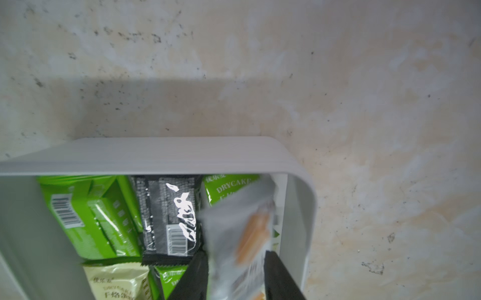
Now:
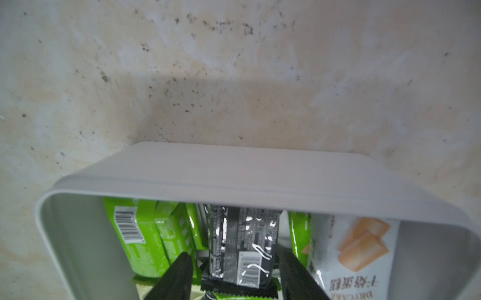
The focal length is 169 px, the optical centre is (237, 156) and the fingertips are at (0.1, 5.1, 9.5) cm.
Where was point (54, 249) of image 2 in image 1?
out of view
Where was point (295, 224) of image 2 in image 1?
[210, 191]
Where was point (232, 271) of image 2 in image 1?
[162, 243]
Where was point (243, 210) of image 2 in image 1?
[163, 187]
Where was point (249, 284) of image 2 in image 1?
[178, 254]
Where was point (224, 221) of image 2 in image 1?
[148, 197]
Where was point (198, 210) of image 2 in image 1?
[134, 194]
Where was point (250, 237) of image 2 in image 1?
[173, 211]
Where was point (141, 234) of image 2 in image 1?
[78, 218]
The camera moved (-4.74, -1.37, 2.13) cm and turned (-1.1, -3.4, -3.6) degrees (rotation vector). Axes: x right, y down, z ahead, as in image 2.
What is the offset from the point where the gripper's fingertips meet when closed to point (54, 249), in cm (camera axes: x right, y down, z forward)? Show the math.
Match in image 1: out of view, so can't triangulate
Depth ≈ 8.0 cm
Right of the camera ≈ -8.7 cm
Down from the camera ≈ 4.1 cm
Offset = (right, down, depth) - fingertips = (-8.7, 4.1, 8.0) - (0.1, 5.1, 9.5) = (-8.8, -1.0, -1.5) cm
Between the fingers? no
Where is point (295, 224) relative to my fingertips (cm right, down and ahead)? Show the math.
Match in image 1: (210, 191)
Lens distortion: small
With the camera's turn undone = (210, 191) rotated by (1.1, 3.4, 3.6) degrees = (218, 186)
Disparity in x = 218 - 295 = -77 px
Pixels from centre = 218 - 237 = -19 px
Depth = (focal length × move right - pixels from centre × move ahead) / disparity = (169 × (-4.74) - (-19) × 2.13) / (-77) = (-801.06 - (-40.47)) / (-77) = -760.59 / (-77) = 9.9 cm
Right of the camera ≈ 3.4 cm
Down from the camera ≈ 3.7 cm
Offset = (right, down, depth) - fingertips = (3.4, 3.7, 9.9) - (0.1, 5.1, 9.5) = (3.3, -1.4, 0.4) cm
Between the fingers? maybe
